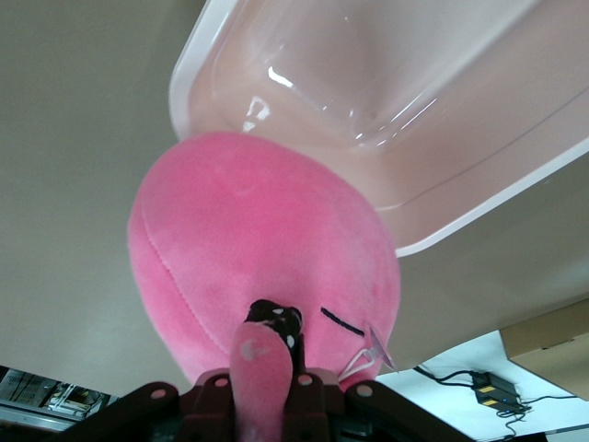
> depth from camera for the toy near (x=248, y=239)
Approximately 7.5 in.
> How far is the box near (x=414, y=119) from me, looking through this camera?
Close to 13.8 in.
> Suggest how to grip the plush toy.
Gently, since it's soft and squashy.
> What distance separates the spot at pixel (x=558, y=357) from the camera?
Depth: 23.3 in.
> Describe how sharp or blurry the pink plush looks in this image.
The pink plush is slightly soft but clear enough to make out its seam and stitched line.
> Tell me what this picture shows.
A black gripper is at a pink plush toy beside a white plastic tub on a grey surface, with a cardboard box and a black power adapter off to the right.
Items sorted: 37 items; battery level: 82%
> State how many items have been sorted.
37 items
